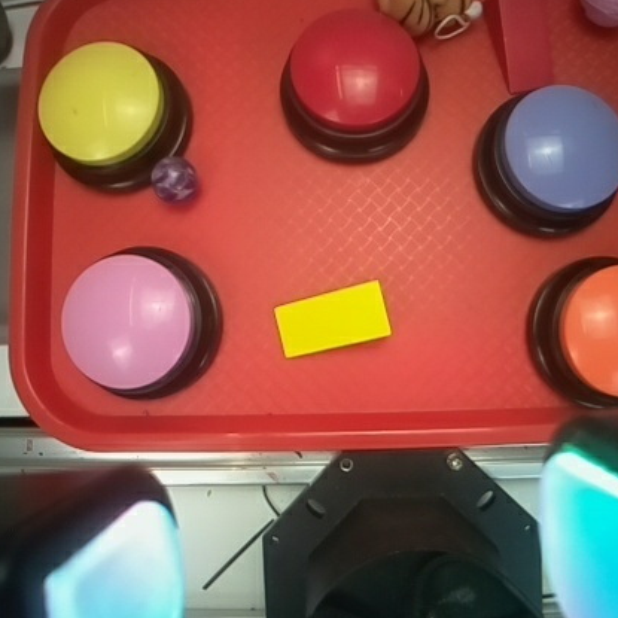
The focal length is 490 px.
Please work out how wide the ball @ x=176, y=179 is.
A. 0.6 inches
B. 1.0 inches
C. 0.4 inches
B
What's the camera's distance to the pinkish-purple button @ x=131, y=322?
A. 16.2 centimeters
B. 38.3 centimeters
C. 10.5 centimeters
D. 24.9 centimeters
D
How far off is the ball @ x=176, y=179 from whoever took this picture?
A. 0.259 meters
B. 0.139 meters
A
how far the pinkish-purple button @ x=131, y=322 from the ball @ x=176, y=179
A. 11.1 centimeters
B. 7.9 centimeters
B
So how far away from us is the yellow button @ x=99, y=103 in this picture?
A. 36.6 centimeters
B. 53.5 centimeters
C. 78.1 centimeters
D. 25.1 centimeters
D
